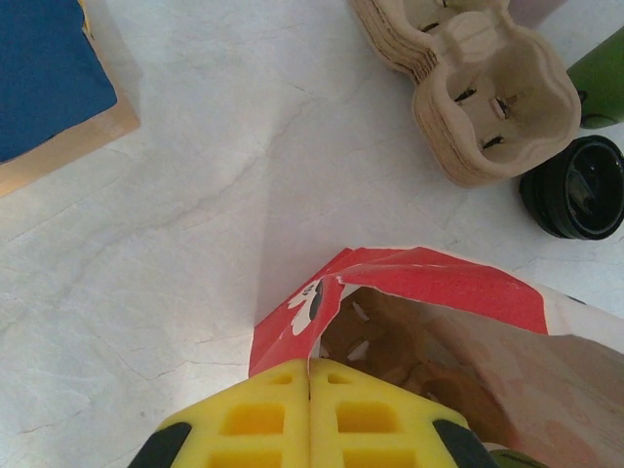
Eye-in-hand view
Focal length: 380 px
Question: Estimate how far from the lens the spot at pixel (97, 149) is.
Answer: 32.3 cm or so.

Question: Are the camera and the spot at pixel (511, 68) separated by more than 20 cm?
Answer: Yes

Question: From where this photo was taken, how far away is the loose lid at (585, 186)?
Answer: That's 35.0 cm.

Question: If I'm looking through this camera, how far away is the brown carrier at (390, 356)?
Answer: Roughly 31.8 cm.

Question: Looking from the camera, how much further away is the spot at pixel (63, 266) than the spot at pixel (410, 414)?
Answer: 25.0 cm, approximately.

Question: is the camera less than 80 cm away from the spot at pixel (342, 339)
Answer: Yes

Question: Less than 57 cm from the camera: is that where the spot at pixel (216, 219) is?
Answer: Yes

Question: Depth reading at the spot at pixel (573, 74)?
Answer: Depth: 34.3 cm.

